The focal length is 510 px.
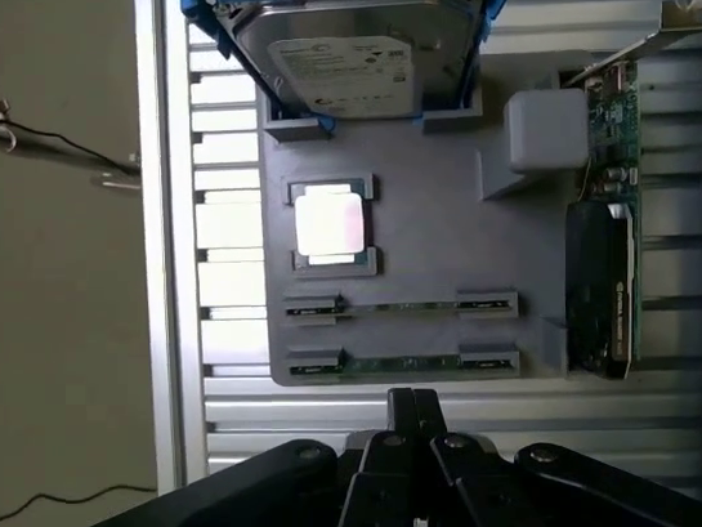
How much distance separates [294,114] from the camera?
30.6cm

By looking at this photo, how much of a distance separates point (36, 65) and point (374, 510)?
156.3cm

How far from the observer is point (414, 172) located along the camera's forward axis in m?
0.324

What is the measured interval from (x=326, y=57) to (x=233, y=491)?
18.9 cm

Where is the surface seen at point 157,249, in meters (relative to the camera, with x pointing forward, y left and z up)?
(0.352, 0.132, 0.010)

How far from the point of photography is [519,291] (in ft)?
1.047

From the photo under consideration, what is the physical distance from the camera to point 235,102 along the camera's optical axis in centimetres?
34.6

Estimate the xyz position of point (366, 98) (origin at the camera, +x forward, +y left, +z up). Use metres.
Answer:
(0.281, -0.009, 0.092)

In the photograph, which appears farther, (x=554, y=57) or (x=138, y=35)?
(x=138, y=35)

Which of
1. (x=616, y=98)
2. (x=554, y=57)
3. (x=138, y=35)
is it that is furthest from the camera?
(x=138, y=35)

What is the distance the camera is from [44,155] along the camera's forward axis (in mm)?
607

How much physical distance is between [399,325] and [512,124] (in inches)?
6.77

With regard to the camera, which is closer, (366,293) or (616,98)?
(616,98)

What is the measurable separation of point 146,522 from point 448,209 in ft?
0.888

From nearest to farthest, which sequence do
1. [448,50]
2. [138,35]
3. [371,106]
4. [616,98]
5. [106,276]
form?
[448,50], [616,98], [371,106], [138,35], [106,276]

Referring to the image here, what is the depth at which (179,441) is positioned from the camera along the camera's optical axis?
363 millimetres

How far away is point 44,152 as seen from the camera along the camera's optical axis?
1.970ft

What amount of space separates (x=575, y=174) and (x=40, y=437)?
58.85 inches

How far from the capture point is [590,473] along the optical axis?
0.310 ft

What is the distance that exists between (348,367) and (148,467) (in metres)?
1.199

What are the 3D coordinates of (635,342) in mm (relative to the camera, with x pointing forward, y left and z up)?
(247, -143, -39)

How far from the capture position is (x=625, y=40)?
31.7 cm

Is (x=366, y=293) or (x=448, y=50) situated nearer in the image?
(x=448, y=50)
